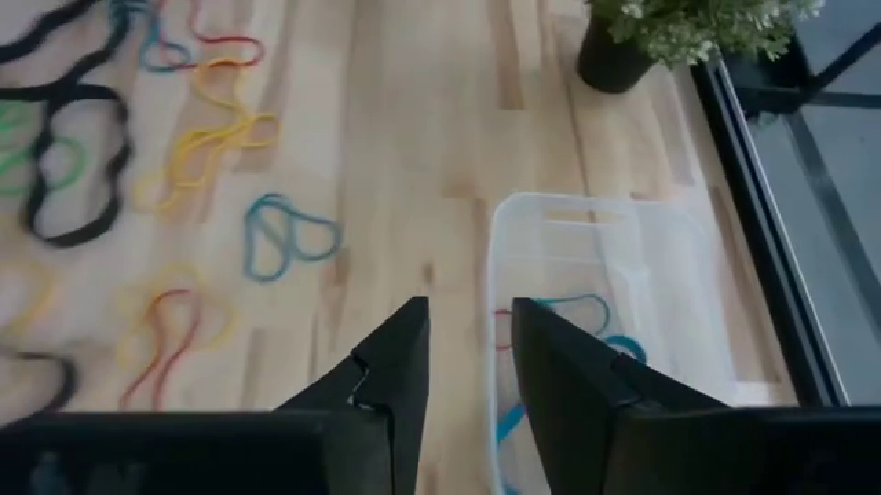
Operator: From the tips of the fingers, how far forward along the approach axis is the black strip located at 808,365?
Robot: 18.1cm
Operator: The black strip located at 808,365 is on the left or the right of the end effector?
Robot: right
